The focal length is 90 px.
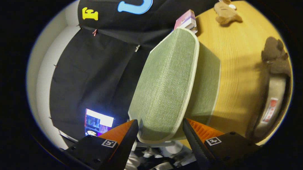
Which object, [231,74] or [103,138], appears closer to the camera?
[103,138]

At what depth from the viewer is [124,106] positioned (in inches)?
39.25

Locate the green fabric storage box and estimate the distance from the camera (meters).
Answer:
(208, 82), 0.189 meters

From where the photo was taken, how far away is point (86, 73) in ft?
2.802

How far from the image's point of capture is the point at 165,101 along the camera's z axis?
0.407 feet

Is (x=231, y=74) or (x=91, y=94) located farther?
(x=91, y=94)

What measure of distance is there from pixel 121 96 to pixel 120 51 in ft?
1.986

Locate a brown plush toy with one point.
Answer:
[226, 13]

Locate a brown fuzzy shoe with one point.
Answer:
[275,63]

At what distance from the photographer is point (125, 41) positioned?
3.315 feet

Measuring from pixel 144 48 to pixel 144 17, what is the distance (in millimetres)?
492

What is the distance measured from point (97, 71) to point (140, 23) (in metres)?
0.757

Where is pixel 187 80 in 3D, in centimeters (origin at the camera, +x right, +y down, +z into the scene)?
(5.5, -0.8, 13.1)

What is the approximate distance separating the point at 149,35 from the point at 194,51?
99.3 centimetres

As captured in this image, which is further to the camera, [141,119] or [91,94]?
[91,94]

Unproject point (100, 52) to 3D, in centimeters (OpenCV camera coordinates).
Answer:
(-62.1, -43.1, 91.5)

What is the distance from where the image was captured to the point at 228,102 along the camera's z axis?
0.165 meters

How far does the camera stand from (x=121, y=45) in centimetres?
100.3

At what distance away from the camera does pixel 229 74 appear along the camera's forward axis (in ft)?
0.609

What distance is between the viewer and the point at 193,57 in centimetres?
13.6

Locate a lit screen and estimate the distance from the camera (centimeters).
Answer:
(98,122), 82.5 centimeters

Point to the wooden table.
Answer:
(240, 63)
